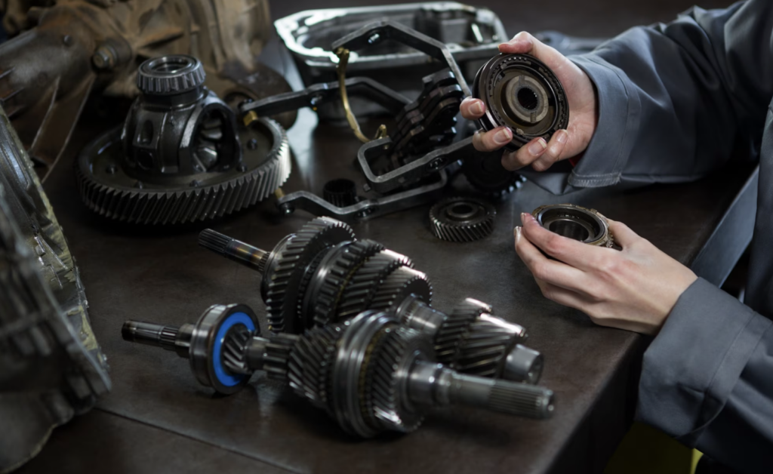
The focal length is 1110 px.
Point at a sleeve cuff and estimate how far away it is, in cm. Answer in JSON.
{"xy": [608, 124], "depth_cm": 114.5}
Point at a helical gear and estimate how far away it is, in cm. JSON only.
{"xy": [297, 269], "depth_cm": 95.3}
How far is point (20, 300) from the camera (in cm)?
83.8
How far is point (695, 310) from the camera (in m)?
0.967
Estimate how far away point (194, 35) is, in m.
1.378
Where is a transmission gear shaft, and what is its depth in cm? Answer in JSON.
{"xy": [343, 370], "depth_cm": 86.9}
